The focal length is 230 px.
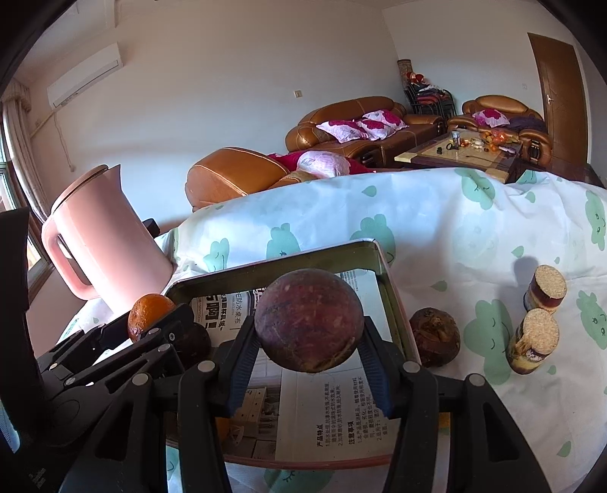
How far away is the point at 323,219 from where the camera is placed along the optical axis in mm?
226

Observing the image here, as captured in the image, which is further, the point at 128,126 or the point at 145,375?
the point at 128,126

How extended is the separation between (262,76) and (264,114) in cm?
48.6

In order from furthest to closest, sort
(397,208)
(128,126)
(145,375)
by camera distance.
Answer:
(128,126), (397,208), (145,375)

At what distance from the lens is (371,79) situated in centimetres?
265.1

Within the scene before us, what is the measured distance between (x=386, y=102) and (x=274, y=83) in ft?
5.548

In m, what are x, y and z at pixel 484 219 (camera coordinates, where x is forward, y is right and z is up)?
(0.158, 0.156, 0.037)

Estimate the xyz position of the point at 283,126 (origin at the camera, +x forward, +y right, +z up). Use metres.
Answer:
(2.310, -0.250, 1.515)

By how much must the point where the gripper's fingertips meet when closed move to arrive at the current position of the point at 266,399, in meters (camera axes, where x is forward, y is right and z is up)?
(0.011, -0.029, -0.060)

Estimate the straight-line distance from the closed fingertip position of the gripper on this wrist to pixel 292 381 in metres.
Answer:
0.052

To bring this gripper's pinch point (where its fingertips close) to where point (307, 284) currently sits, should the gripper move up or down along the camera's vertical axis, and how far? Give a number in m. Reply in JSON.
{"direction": "up", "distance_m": 0.027}

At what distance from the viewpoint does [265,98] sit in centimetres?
205.5

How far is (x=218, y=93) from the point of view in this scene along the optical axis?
1.768 m

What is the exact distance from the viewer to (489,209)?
0.154 m

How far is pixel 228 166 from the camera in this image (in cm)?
108.9

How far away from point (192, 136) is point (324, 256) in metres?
2.308

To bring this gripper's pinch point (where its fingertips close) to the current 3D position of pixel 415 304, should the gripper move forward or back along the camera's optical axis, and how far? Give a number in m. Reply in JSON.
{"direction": "forward", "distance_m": 0.036}

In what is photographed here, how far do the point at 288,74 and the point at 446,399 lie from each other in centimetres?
299.7

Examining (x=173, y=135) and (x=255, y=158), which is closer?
(x=255, y=158)

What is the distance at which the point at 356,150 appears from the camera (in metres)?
1.808

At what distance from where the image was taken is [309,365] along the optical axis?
0.285 feet

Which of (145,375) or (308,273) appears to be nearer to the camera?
(145,375)

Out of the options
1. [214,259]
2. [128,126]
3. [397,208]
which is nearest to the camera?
[397,208]

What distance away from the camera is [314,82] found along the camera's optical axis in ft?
7.428

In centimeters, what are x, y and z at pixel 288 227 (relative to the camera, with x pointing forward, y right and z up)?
(23.9, -1.9, 3.5)

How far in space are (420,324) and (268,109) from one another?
267.0cm

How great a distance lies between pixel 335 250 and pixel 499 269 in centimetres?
15.0
